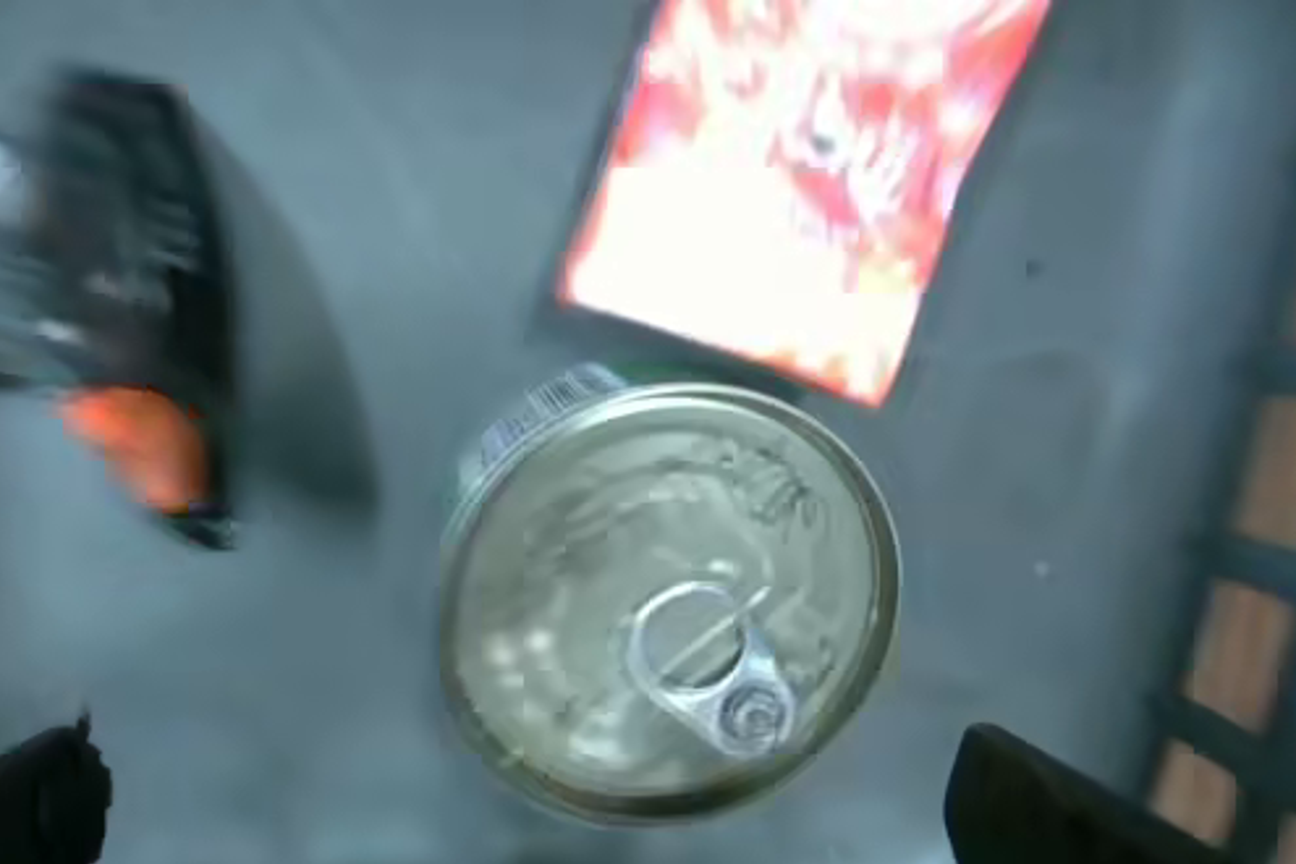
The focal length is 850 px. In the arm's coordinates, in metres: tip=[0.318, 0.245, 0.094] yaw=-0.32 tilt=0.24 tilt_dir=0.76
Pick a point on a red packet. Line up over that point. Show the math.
Red packet: at (799, 171)
Spot straight below the gripper: (489, 624)
Error right in the image ≈ 0.044 m
Error up in the image ≈ 0.068 m
Image right, in the arm's axes = (cos(yaw), sin(yaw)) = (cos(-0.32), sin(-0.32)) = (0.949, -0.315)
Image up, in the arm's axes = (-sin(yaw), cos(yaw)) = (0.315, 0.949)
Move = error right · image right + error up · image up = 0.044 · (0.949, -0.315) + 0.068 · (0.315, 0.949) = (0.063, 0.051) m
New position = tip + move = (0.318, 0.245) + (0.063, 0.051) = (0.381, 0.296) m
Length of the move = √(0.063² + 0.051²) = 0.081 m
Lined up to begin with (within 0.02 m)? 0.081 ≥ 0.02, so no
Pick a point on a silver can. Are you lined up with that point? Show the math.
Silver can: at (668, 603)
Spot straight below the gripper: (489, 624)
Error right in the image ≈ 0.029 m
Error up in the image ≈ 0.002 m
Image right, in the arm's axes = (cos(yaw), sin(yaw)) = (cos(-0.32), sin(-0.32)) = (0.949, -0.315)
Image up, in the arm's axes = (-sin(yaw), cos(yaw)) = (0.315, 0.949)
Move = error right · image right + error up · image up = 0.029 · (0.949, -0.315) + 0.002 · (0.315, 0.949) = (0.028, -0.007) m
New position = tip + move = (0.318, 0.245) + (0.028, -0.007) = (0.346, 0.238) m
Length of the move = √(0.028² + (-0.007)²) = 0.029 m
Lined up (within 0.02 m)? 0.029 ≥ 0.02, so no
